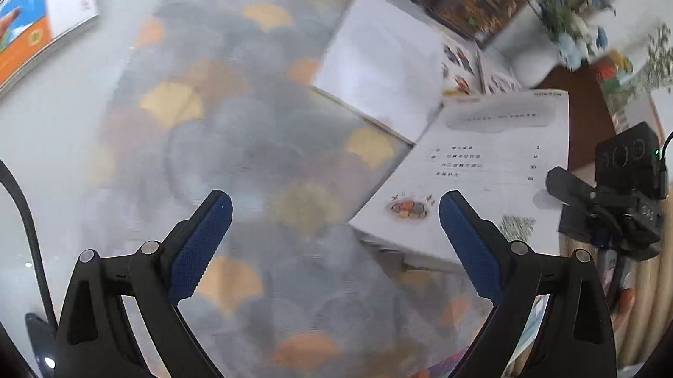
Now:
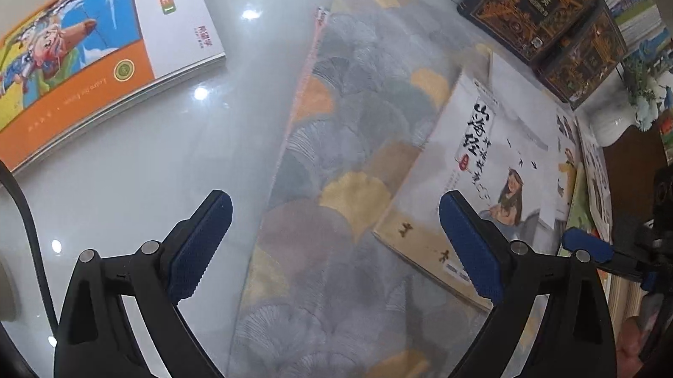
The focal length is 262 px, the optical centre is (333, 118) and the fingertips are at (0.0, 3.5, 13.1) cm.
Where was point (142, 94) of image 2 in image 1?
[43, 52]
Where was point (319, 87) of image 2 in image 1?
[156, 26]
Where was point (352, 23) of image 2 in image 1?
out of view
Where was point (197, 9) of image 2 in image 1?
out of view
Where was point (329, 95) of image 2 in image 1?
[162, 30]
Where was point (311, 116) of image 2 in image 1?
[145, 45]
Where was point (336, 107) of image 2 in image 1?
[166, 37]
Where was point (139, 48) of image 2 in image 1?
[45, 20]
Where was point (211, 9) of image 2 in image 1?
out of view
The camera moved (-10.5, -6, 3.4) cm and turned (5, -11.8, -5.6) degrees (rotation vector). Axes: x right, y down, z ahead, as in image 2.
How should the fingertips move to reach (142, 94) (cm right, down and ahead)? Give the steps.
Same point in image 1: (43, 52)
Lens distortion: too large to triangulate
Estimated depth ≈ 15.1 cm
Right of the camera ≈ -13.8 cm
Down from the camera ≈ -1.7 cm
From the fingertips = (right, down, depth) − fingertips = (-13.8, -1.7, 15.1) − (0.0, 3.5, 13.1) = (-13.8, -5.2, 2.0) cm
Between the fingers? no
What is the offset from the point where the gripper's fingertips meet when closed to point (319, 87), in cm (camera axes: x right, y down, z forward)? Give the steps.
Same point in image 1: (156, 26)
Lens distortion: too large to triangulate
Estimated depth ≈ 19.9 cm
Right of the camera = (x − centre x) × depth / focal length = (319 − 333) × 19.9 / 262 = -1.1 cm
Down from the camera = (y − centre y) × depth / focal length = (87 − 118) × 19.9 / 262 = -2.4 cm
From the fingertips = (right, down, depth) − fingertips = (-1.1, -2.4, 19.9) − (0.0, 3.5, 13.1) = (-1.1, -5.9, 6.8) cm
Between the fingers? no
